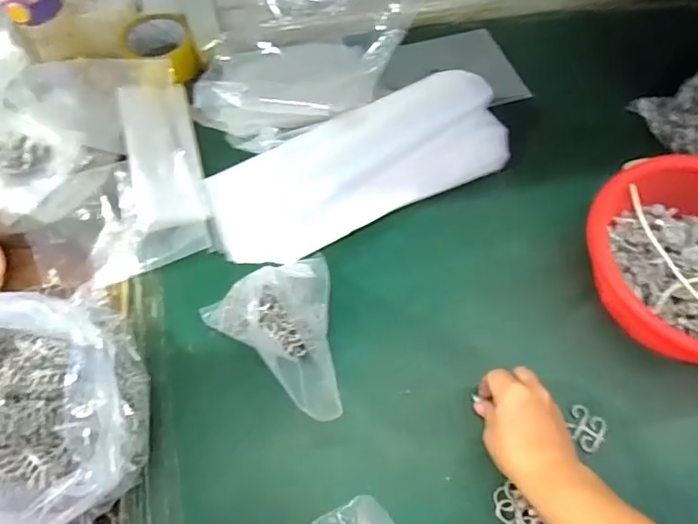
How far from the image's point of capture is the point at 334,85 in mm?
657

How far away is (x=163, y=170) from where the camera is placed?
0.63 metres

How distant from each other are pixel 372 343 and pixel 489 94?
13.44 inches

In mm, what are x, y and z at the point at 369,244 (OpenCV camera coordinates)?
(22, -20, 581)

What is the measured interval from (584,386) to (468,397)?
11.8 centimetres

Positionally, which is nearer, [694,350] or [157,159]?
[694,350]

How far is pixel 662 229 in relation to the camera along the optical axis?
549 mm

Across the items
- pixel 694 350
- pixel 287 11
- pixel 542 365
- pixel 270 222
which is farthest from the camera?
pixel 287 11

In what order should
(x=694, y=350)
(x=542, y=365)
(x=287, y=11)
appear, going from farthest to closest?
1. (x=287, y=11)
2. (x=542, y=365)
3. (x=694, y=350)

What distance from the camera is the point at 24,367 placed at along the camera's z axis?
0.43 m

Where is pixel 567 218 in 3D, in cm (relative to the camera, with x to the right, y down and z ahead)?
(24.2, -4.8, 58.0)

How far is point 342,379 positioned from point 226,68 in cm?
43.6

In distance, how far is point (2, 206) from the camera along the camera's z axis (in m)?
0.60

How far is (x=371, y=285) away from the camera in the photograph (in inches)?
22.03

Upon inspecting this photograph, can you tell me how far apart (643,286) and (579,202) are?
115 millimetres

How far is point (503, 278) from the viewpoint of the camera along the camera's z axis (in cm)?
54.6

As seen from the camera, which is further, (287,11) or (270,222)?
(287,11)

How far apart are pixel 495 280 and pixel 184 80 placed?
0.48m

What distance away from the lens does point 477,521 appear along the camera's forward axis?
0.46m

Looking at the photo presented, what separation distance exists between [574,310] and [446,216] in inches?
6.61

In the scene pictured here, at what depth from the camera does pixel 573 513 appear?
353 mm

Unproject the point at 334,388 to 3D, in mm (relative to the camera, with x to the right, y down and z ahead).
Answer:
(-13, 107, 441)

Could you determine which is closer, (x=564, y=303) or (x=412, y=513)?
(x=412, y=513)
